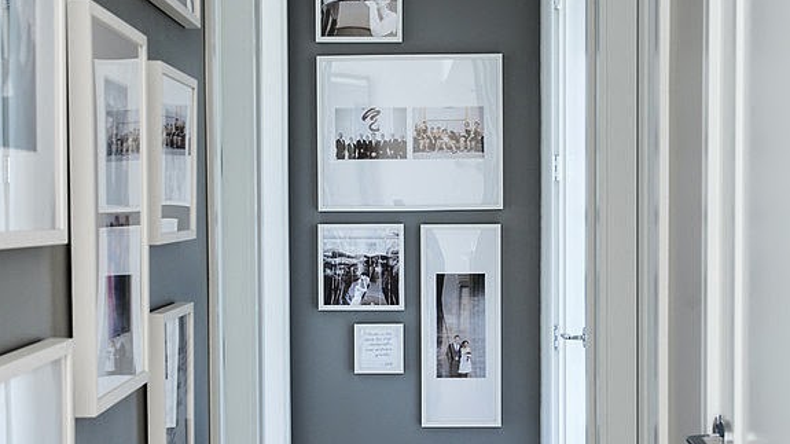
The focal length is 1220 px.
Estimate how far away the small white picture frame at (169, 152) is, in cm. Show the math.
Edges: (169, 65), (169, 244)
Actual span ≈ 37.0 cm
Span in the image = 244 - 65 = 179 px
Depth = focal length * actual span / span in the image = 1220 * 37.0 / 179 = 252.2 cm
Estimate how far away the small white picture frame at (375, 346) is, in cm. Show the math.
Edges: (378, 323), (378, 376)
Actual span ≈ 22.4 cm
Span in the image = 376 - 323 = 53 px
Depth = focal length * actual span / span in the image = 1220 * 22.4 / 53 = 515.6 cm
